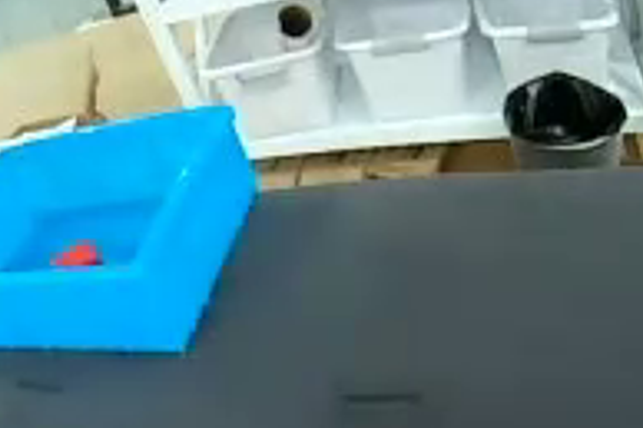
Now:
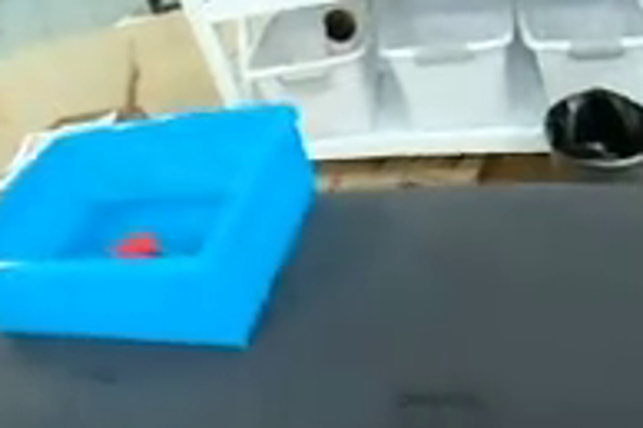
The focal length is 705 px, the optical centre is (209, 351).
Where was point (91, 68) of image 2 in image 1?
[51, 74]
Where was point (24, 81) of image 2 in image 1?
out of view
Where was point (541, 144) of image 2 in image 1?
[501, 130]
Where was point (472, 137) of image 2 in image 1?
[431, 127]
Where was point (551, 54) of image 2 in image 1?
[509, 40]
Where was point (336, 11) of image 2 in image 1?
[290, 7]
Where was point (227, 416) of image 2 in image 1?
[174, 421]
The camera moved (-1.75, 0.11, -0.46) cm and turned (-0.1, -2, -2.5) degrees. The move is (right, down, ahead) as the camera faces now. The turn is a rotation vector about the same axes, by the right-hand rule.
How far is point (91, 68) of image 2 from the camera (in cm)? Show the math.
Match in image 1: (51, 74)
Lens distortion: too large to triangulate
Depth by eye ≈ 298.0 cm
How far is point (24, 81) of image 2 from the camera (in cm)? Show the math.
Match in image 1: out of view, so can't triangulate
Depth by eye ≈ 320.9 cm
